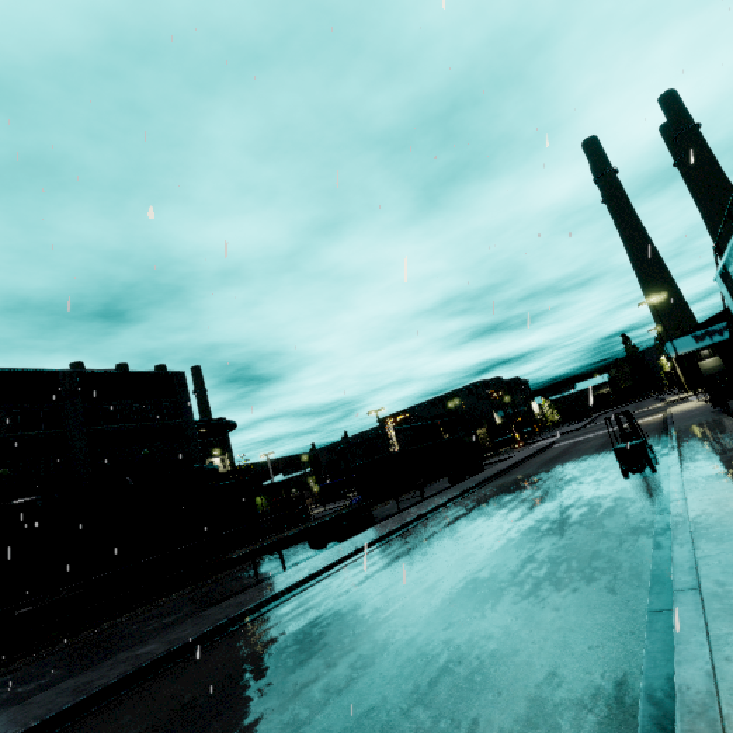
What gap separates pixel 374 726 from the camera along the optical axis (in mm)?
5616

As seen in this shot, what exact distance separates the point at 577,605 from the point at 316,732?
4.17 m

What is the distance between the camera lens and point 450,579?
10712 millimetres

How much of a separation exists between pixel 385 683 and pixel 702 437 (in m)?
17.4

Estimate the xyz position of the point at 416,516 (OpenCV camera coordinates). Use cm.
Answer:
(257, 734, 2224)

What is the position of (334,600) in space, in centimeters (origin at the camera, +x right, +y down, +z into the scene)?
(-78, 628, 1238)

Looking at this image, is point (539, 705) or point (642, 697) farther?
point (539, 705)

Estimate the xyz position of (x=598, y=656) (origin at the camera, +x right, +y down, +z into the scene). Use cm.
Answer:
(285, 352, 538)

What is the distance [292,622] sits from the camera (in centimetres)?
1156

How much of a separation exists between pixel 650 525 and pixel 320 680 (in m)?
7.46

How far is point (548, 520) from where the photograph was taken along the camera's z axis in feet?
43.8

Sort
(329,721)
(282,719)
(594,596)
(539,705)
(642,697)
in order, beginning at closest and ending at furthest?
(642,697)
(539,705)
(329,721)
(282,719)
(594,596)

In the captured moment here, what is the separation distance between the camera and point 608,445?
28.5 m

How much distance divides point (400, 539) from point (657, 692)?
1489 cm

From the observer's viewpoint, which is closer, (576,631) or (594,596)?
(576,631)

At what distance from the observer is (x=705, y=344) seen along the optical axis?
59446 mm

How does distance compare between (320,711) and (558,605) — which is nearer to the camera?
(320,711)

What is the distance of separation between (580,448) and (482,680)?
102ft

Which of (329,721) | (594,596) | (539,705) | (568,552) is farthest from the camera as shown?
(568,552)

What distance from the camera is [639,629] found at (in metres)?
5.65

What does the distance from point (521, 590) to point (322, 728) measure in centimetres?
426

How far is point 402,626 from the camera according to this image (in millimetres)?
8651

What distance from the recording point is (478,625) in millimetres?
7511
